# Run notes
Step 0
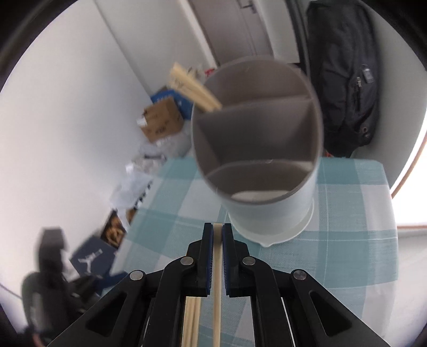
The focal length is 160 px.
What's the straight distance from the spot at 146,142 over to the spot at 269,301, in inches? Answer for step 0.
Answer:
50.4 inches
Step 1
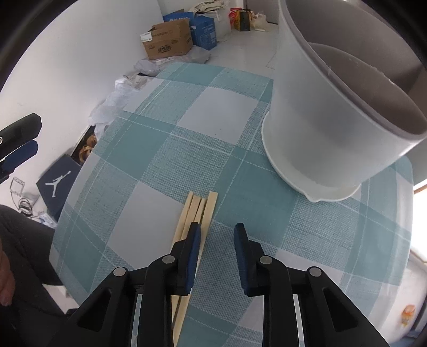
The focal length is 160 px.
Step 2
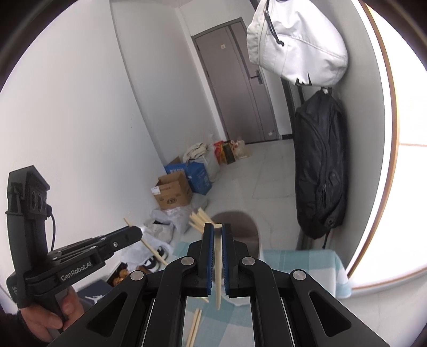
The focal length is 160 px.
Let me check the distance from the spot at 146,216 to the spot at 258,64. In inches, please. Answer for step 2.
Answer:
49.7 inches
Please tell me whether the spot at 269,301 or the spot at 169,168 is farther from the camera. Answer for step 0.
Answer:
the spot at 169,168
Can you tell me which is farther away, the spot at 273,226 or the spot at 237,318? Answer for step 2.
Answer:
the spot at 273,226
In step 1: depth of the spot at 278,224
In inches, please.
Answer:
4.7 inches
